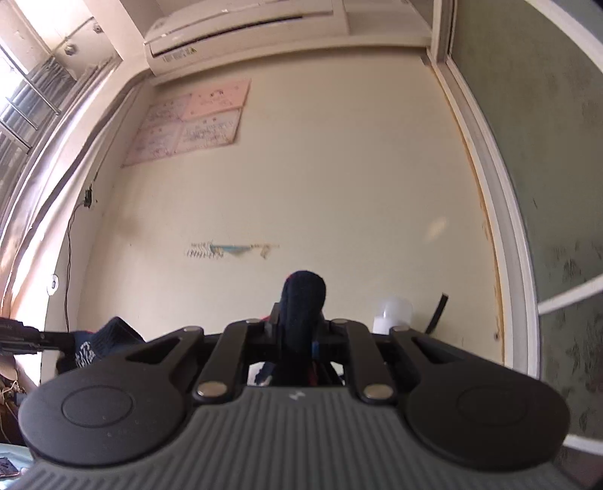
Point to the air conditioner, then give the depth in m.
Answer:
(245, 28), 0.856 m

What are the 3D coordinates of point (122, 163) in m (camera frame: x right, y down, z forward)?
(-0.771, -0.375, 1.013)

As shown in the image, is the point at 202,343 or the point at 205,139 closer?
the point at 202,343

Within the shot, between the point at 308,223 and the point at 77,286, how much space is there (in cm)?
90.1

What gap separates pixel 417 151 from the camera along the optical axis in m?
0.749

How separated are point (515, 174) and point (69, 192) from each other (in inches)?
59.13

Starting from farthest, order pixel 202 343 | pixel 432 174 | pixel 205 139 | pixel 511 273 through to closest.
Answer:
pixel 205 139
pixel 432 174
pixel 511 273
pixel 202 343

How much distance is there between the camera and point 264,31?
863mm

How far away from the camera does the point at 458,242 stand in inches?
24.57

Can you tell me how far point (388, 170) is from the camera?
0.745 metres

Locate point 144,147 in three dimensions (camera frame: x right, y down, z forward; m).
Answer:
(-0.649, -0.430, 1.003)

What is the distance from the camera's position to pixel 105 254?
0.866m

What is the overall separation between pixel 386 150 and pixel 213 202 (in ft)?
1.829

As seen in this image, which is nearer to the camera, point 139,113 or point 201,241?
point 201,241

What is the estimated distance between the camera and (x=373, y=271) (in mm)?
652

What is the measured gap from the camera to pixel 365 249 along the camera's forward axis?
0.679 m

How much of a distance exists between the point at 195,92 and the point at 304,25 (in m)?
0.571

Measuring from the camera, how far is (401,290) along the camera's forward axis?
2.029 feet
